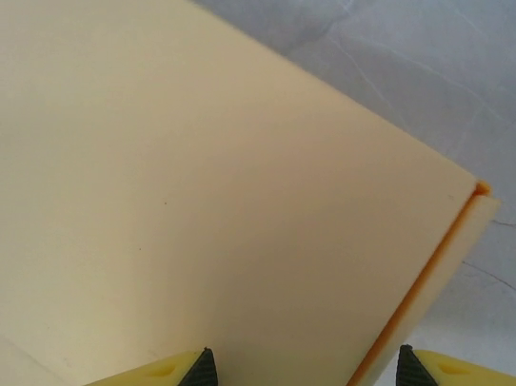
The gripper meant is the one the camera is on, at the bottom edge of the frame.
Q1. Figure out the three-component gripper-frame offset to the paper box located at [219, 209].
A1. left 0.023 m; up 0.033 m; forward 0.023 m

